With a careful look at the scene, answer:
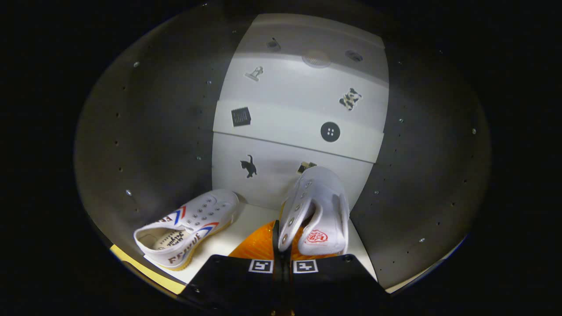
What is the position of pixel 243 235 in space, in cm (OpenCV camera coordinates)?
(-6.9, 14.0, 20.8)

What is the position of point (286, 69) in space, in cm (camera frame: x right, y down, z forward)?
(0.4, -21.0, 22.2)

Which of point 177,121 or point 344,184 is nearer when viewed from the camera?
point 177,121

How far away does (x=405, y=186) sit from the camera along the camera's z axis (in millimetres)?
163

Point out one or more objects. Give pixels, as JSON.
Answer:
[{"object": "dark side walls", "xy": [145, 132]}, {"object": "white canvas shoe", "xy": [318, 210]}]

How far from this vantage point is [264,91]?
9.37 inches

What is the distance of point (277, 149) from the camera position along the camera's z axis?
10.72 inches

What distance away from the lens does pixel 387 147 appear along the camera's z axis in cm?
22.6

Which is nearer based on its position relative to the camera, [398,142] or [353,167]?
[398,142]

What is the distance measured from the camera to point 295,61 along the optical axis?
8.45 inches

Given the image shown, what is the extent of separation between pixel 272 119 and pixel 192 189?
0.714 ft

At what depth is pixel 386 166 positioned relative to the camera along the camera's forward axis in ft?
0.732

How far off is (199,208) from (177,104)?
0.612 ft

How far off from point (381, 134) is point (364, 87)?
0.386ft

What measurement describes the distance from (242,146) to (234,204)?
0.129m

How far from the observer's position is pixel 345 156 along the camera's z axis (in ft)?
0.875

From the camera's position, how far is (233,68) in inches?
8.74

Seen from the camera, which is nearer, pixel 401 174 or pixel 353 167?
pixel 401 174
